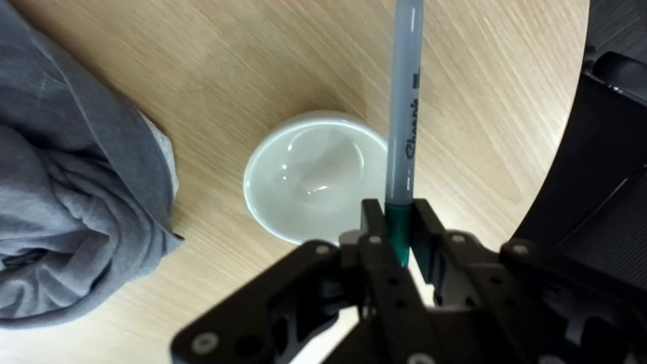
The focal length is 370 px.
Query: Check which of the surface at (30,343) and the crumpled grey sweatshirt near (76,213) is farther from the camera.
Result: the surface at (30,343)
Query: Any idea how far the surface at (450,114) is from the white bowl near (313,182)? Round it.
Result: ~0.15 m
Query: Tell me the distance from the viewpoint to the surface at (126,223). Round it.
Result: ~0.31 m
